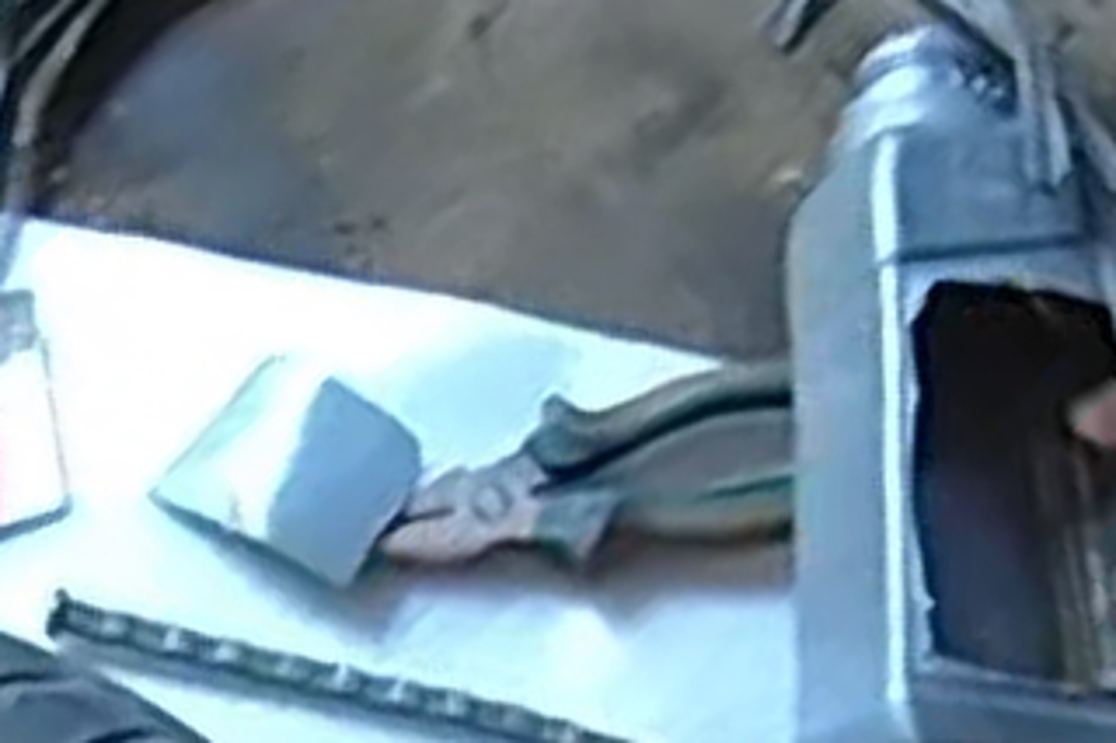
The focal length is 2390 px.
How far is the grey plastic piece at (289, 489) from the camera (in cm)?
67.9
